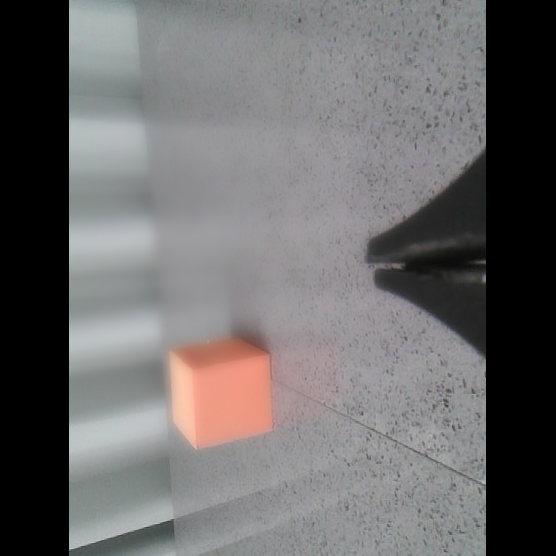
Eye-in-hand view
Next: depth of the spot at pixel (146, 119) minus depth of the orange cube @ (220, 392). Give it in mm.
approx. 294 millimetres
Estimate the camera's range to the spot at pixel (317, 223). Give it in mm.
approx. 304 millimetres
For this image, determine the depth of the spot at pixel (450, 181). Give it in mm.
approx. 210 millimetres
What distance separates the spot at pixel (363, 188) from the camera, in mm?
approx. 262 millimetres
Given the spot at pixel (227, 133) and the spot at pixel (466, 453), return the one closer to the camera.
the spot at pixel (466, 453)
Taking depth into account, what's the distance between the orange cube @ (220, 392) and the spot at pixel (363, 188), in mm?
approx. 188 millimetres
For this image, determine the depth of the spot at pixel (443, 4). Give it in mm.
approx. 205 millimetres
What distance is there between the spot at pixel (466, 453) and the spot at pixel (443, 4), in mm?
approx. 189 millimetres
